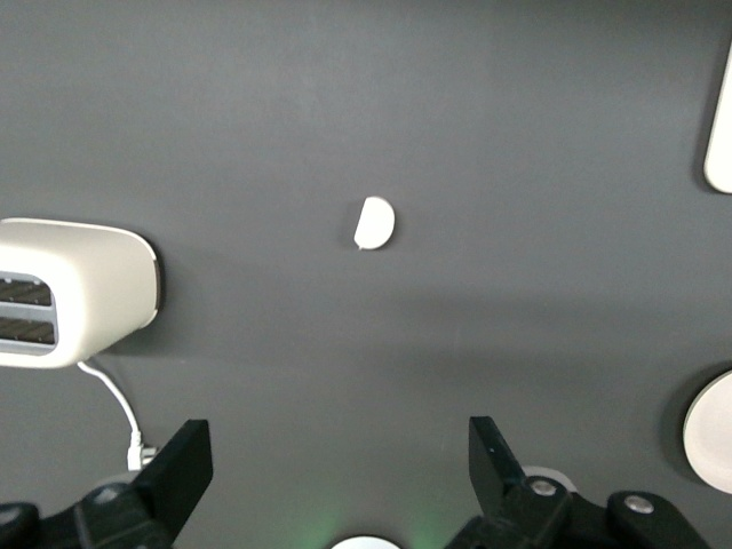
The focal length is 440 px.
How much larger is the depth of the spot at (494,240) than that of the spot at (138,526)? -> 47.0 centimeters
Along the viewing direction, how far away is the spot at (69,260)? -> 45.6 centimeters
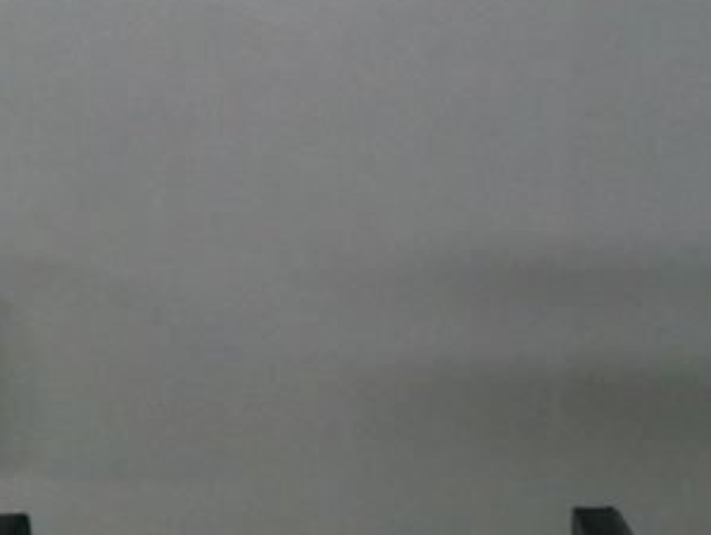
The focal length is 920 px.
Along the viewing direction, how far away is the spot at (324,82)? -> 55.6 centimeters
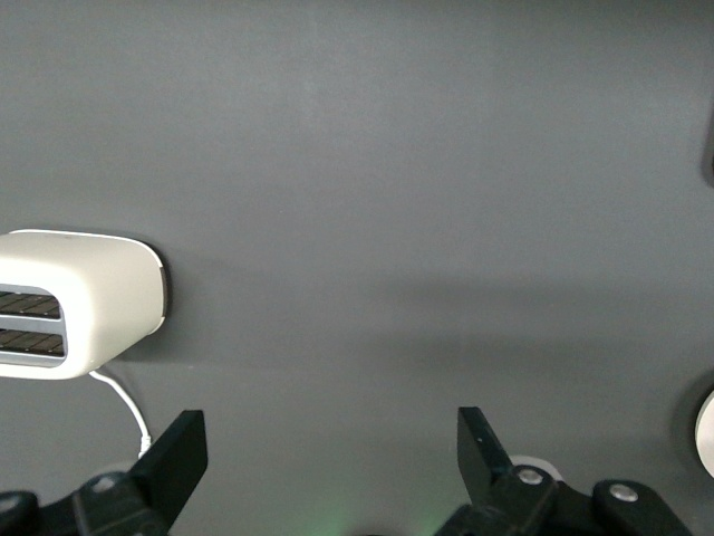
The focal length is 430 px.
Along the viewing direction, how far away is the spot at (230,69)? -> 51.8 centimeters
